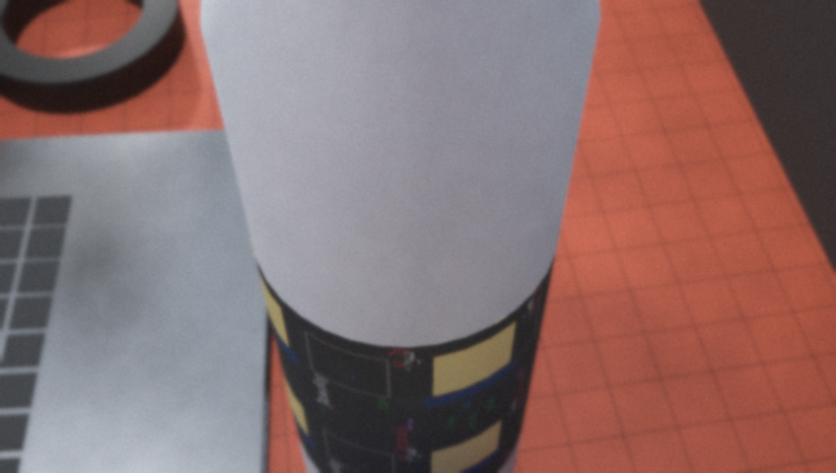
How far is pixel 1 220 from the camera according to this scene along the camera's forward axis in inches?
17.89

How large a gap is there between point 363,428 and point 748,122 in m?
0.31

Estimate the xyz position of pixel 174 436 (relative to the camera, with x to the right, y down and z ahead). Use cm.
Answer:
(-9.8, 8.0, 39.1)

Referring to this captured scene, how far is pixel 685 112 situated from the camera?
1.682 feet

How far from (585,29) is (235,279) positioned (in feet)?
0.88

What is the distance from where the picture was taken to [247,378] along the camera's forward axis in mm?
406

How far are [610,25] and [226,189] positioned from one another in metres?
0.24

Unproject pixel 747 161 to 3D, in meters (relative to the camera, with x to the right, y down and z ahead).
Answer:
(0.167, -0.038, 0.493)

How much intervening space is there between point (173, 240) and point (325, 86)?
280 mm

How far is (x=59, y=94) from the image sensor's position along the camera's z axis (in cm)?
50.1

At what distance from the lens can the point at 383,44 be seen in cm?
18.1

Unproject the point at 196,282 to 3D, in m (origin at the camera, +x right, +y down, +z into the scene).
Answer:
(-0.099, 0.020, 0.435)

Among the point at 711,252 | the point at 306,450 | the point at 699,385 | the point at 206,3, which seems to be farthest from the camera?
the point at 711,252

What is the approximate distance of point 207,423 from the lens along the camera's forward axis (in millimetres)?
394

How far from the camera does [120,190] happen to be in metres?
0.47

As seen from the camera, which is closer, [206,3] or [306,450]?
[206,3]

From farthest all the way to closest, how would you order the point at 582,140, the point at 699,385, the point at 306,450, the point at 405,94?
the point at 582,140 → the point at 699,385 → the point at 306,450 → the point at 405,94

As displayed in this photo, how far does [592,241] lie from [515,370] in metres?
0.18

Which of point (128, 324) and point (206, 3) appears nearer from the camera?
point (206, 3)

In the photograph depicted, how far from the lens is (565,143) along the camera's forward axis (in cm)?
21.9

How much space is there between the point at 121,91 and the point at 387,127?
36.1 cm

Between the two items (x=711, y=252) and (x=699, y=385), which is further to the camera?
(x=711, y=252)

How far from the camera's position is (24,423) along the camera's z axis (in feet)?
1.29
